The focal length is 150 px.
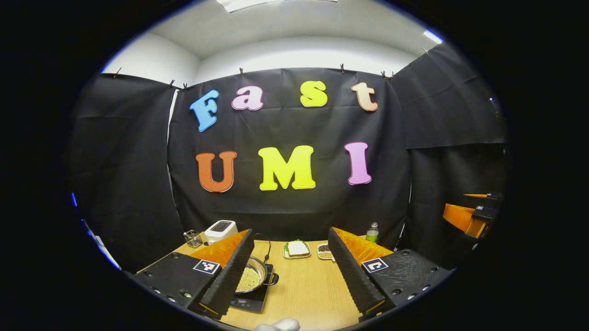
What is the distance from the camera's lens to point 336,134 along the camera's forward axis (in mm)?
896

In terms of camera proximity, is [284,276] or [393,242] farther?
[393,242]

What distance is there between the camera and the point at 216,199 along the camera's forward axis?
0.888 m

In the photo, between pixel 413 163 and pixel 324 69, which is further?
pixel 324 69

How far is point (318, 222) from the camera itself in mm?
878

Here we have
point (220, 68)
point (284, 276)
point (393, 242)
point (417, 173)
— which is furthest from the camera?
point (220, 68)

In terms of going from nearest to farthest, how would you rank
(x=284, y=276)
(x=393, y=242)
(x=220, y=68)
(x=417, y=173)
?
(x=284, y=276), (x=417, y=173), (x=393, y=242), (x=220, y=68)

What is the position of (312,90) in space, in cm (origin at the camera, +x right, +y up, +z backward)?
(12.8, 62.8, -90.6)

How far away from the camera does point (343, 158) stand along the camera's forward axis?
2.909ft

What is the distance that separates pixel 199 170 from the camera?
889 millimetres

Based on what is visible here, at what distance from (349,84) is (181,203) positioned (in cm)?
166.6

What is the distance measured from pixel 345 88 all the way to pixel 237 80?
0.836m

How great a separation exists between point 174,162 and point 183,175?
15.0cm

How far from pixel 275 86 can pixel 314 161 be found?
0.667m

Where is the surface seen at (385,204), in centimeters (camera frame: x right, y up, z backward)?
(61.8, -27.9, -83.2)

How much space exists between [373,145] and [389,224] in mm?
651

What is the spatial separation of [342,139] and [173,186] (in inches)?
51.15

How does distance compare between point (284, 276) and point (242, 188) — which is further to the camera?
point (242, 188)

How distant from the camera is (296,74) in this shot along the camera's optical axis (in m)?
0.902

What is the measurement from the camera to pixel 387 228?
0.815 metres

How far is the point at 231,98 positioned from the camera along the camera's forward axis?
2.943 feet

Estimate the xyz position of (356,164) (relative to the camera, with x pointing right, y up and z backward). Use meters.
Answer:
(0.396, 0.027, -0.869)

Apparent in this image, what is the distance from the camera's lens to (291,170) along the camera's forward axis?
2.969 feet
